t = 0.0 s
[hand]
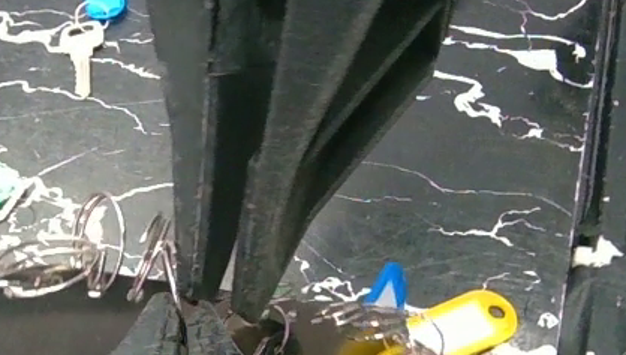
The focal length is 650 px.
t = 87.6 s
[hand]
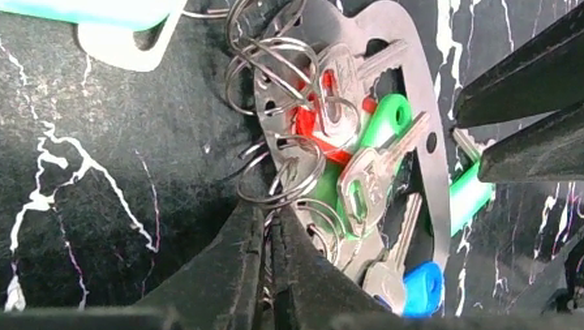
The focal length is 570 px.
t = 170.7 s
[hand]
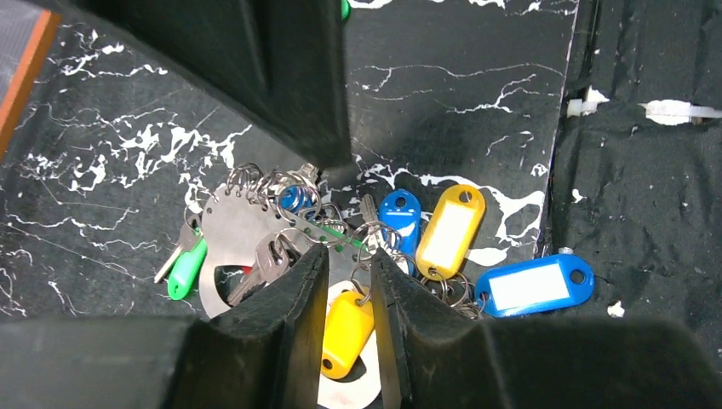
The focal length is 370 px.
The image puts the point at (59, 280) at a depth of 28 centimeters.
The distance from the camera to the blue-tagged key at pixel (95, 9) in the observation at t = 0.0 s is 35 centimeters.
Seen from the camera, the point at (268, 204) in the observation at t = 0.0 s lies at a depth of 13 centimeters.
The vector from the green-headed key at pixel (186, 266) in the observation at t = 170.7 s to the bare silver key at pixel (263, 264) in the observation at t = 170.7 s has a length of 6 centimeters.
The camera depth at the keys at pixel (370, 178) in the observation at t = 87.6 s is 17 centimeters.
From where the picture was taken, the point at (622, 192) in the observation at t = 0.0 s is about 29 centimeters away.
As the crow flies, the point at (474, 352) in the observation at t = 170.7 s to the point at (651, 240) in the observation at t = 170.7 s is 16 centimeters.
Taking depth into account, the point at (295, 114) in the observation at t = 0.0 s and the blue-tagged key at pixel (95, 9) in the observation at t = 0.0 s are 27 centimeters apart.
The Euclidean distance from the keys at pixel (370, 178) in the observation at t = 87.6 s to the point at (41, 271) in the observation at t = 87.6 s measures 10 centimeters.
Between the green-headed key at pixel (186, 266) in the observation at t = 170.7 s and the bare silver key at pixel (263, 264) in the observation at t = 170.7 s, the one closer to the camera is the bare silver key.
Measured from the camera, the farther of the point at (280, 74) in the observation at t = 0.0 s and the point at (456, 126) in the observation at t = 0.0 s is the point at (456, 126) in the observation at t = 0.0 s.
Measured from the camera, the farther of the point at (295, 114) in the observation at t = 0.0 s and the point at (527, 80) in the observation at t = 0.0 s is the point at (527, 80) in the observation at t = 0.0 s.
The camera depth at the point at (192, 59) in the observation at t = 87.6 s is 13 centimeters.
